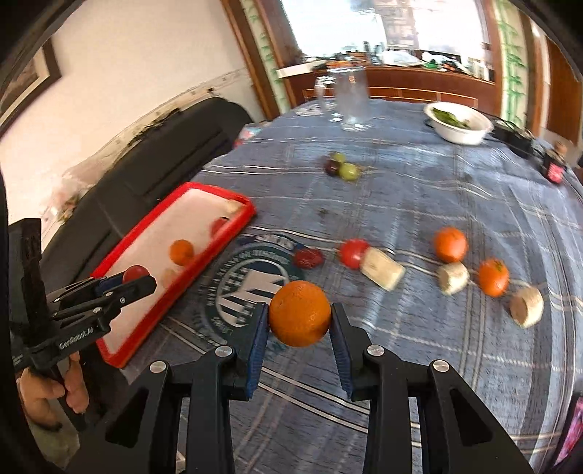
Of the black sofa @ column 153, row 156 and the tomato @ column 352, row 252, the one farther from the camera is the black sofa.
Measured across, the orange @ column 299, row 314 comes to 31mm.
Measured from the camera, the closer of the dark red date @ column 308, row 258 and the orange @ column 299, row 314 is the orange.
